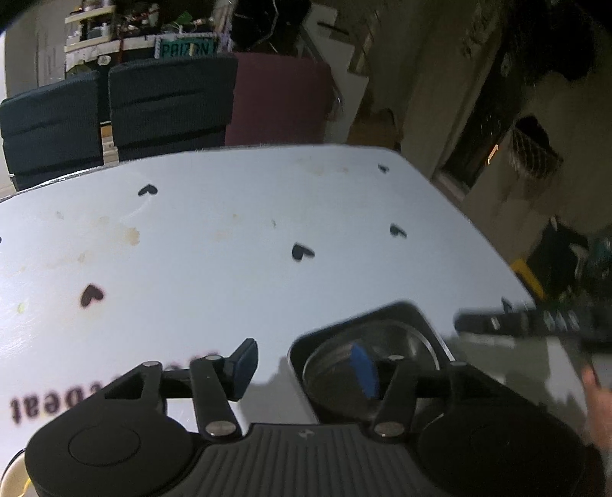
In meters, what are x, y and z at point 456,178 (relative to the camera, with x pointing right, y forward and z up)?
(1.301, 2.131, 0.890)

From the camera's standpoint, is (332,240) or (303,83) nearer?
(332,240)

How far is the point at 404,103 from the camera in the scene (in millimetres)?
2219

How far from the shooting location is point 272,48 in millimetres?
1237

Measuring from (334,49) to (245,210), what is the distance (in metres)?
1.796

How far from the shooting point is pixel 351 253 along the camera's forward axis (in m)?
0.326

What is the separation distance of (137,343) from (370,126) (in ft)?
8.132

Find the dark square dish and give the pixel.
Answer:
(417, 317)

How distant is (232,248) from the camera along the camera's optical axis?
286mm

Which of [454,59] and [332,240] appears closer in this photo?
[332,240]

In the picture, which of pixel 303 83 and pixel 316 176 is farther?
pixel 303 83

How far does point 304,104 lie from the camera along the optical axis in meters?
1.569

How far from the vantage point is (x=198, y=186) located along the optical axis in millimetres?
336

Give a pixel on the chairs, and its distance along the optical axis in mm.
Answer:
(168,103), 579 mm

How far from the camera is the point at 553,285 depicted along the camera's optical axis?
119.3cm

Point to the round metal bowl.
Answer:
(340, 386)

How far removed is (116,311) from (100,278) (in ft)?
0.149

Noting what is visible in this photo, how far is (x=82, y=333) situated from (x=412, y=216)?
443mm

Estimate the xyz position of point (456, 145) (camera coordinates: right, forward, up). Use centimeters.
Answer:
(128.7, 200.9, 116.6)

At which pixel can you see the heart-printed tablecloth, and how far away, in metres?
(249, 237), 0.302 metres

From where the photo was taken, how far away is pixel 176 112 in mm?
611
